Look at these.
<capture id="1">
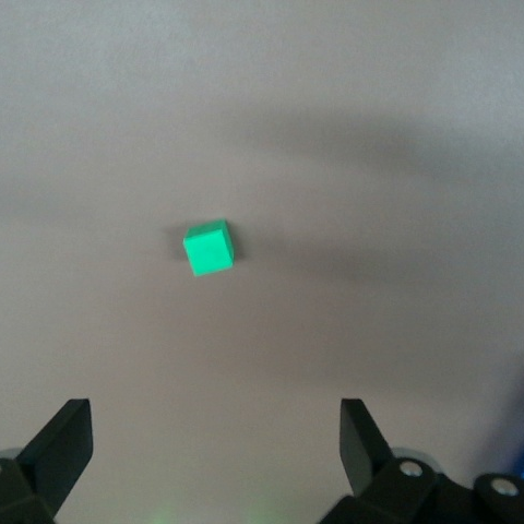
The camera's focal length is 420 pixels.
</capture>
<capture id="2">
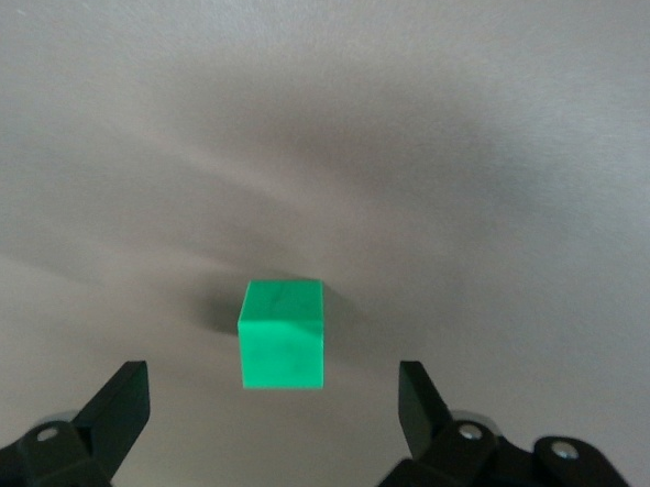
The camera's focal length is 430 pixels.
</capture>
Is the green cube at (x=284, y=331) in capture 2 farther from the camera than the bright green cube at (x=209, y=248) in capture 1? no
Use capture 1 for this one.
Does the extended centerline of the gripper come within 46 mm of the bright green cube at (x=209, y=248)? no
